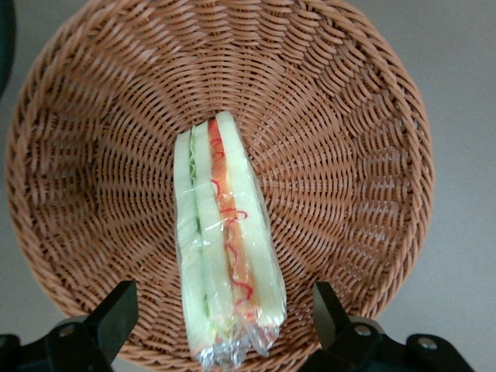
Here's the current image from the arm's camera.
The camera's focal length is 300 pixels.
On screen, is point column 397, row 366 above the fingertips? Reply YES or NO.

NO

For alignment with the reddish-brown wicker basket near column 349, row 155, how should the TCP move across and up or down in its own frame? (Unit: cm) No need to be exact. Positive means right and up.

[9, 7]

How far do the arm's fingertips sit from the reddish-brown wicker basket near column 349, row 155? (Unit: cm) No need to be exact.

15

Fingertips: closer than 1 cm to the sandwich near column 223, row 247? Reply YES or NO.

NO

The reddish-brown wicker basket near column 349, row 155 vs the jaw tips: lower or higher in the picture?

higher

